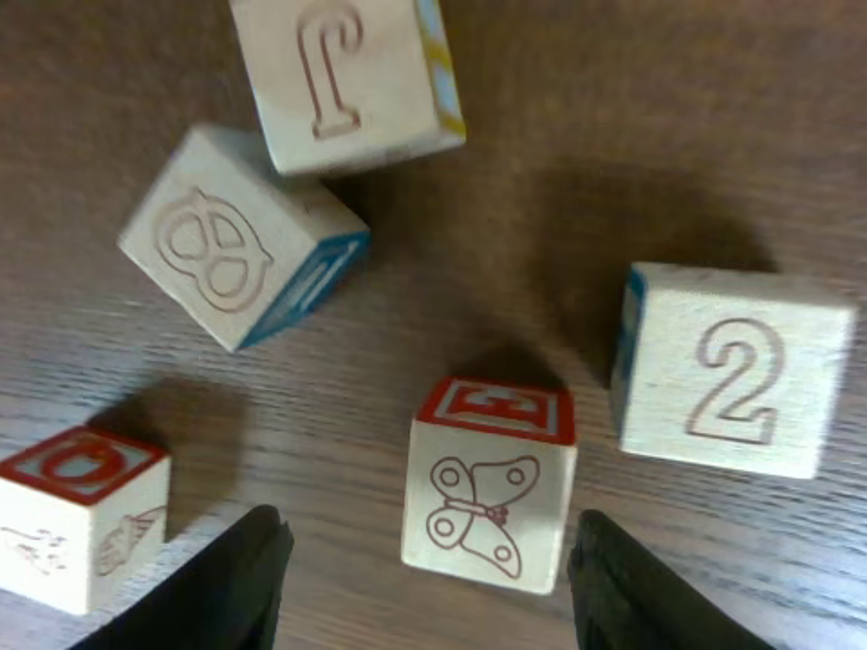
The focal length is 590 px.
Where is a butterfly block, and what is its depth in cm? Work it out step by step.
Position in the image: (78, 493)
Endpoints: (65, 610), (80, 427)
Size in pixels = √((80 - 65)² + (610 - 427)²) = 184 px
Real size ≈ 4.5 cm
Distance from the camera = focal length · real size / size in pixels = 590 · 4.5 / 184 = 14.4 cm
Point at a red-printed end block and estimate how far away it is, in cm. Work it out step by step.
Position in the image: (475, 405)
Endpoints: (430, 396), (572, 419)
Size in pixels = √((572 - 430)² + (419 - 396)²) = 144 px
Real size ≈ 2.9 cm
Distance from the camera = focal length · real size / size in pixels = 590 · 2.9 / 144 = 11.9 cm
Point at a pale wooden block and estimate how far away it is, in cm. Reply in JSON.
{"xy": [732, 336], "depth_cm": 9.2}
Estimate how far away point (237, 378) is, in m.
0.148
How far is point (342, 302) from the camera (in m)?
0.138
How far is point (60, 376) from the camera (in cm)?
16.0
